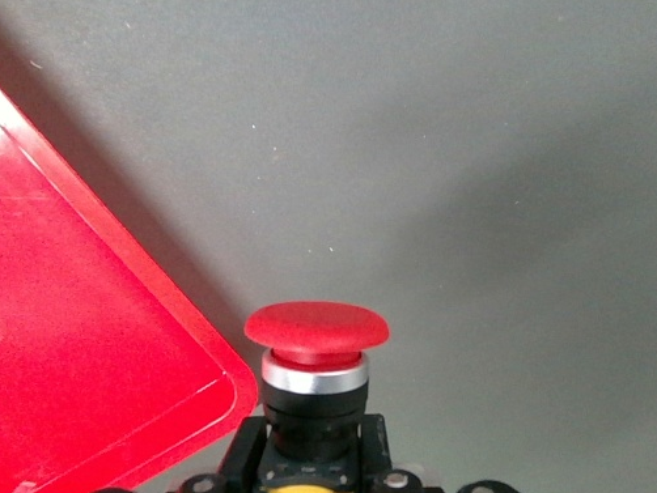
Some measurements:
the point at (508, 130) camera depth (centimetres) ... 23.0
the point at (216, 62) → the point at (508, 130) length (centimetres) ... 13.1
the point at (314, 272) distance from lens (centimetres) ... 24.5
